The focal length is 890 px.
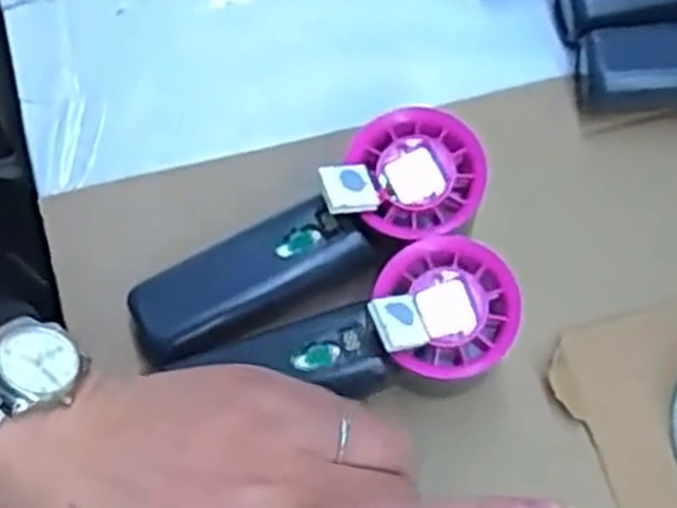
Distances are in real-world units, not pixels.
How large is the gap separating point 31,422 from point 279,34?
0.25 m

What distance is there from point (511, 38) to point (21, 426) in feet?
0.99

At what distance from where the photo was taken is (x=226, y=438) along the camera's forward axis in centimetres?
27.9

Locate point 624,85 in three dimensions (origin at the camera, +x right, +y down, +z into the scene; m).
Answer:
(0.130, -0.075, 0.419)

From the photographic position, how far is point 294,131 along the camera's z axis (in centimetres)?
42.8

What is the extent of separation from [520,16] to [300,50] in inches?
4.37

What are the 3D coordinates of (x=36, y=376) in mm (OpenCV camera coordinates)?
(-98, 40, 282)

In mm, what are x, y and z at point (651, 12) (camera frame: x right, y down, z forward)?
(145, -110, 431)

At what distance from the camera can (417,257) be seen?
0.35 meters

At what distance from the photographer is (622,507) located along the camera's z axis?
1.206ft

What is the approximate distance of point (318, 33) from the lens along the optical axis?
457mm

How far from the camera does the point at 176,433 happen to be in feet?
0.92

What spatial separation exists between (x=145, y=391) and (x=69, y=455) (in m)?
0.03

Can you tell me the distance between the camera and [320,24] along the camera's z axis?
1.506ft

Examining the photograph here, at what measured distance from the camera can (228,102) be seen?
43.4 cm

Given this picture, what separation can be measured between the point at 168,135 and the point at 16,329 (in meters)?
0.16

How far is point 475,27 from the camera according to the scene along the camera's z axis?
46.1cm
